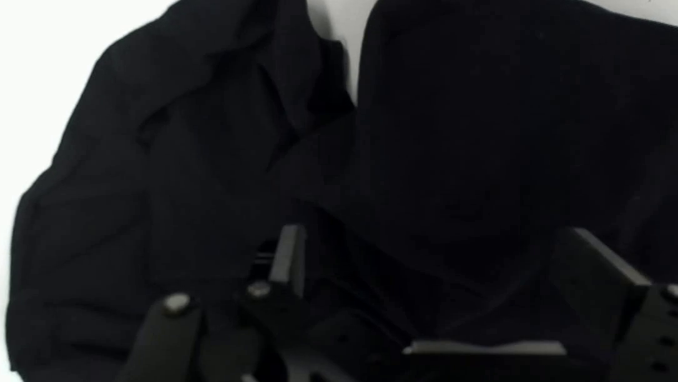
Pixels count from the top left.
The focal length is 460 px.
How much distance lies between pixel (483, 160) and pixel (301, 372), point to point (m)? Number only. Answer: 0.127
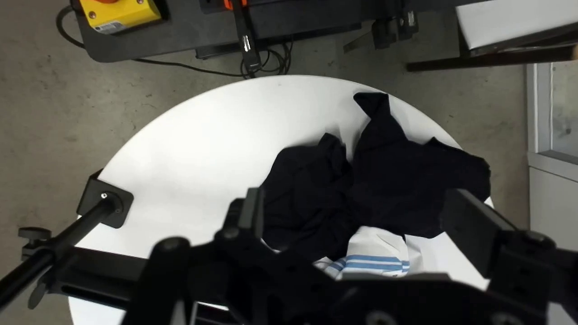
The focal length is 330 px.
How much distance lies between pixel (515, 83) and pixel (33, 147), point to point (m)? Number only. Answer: 1.940
